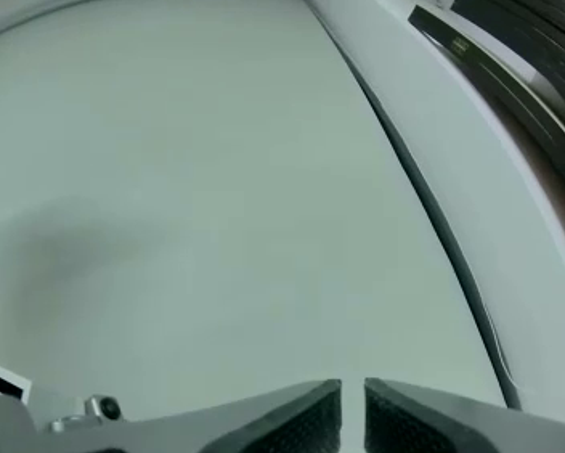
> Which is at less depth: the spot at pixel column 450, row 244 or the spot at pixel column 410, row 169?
The spot at pixel column 450, row 244, I think.
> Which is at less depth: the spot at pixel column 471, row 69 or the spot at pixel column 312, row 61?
The spot at pixel column 471, row 69, I think.
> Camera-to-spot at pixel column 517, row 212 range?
Depth: 15.1 inches.
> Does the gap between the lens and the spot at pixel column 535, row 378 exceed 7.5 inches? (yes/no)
Yes.
